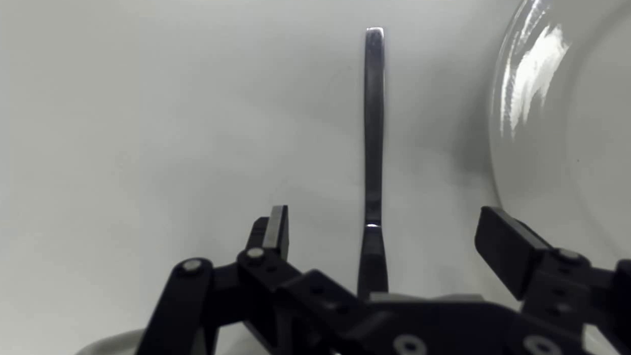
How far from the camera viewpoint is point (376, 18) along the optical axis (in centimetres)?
20.5

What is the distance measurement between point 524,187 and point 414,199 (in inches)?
2.19

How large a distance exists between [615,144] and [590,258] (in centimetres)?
6.1

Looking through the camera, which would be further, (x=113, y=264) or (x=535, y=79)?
(x=113, y=264)

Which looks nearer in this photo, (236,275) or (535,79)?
(236,275)

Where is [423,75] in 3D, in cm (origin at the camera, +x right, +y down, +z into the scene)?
(6.2, -5.9, 19.9)

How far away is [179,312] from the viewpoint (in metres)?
0.086

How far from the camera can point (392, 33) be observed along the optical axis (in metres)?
0.203

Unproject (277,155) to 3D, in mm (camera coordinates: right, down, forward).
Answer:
(-22, -13, 203)

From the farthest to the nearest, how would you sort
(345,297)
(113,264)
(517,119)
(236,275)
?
(113,264) > (517,119) > (236,275) > (345,297)

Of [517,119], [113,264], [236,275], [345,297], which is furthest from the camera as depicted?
[113,264]

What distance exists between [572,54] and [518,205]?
0.087 meters

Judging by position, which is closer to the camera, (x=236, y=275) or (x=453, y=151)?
(x=236, y=275)

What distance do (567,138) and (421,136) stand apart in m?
0.074

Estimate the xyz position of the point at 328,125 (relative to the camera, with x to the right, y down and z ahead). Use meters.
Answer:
(0.008, -0.030, 0.202)

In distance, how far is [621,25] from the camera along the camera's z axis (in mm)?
185

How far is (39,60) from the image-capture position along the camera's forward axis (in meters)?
0.225

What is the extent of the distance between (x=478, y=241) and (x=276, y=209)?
90mm

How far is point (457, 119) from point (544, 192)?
0.058 metres

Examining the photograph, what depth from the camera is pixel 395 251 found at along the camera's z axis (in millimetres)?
192

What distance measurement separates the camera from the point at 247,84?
0.209 metres

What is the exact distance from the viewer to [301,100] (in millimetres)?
205

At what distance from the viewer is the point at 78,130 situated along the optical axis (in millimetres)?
217
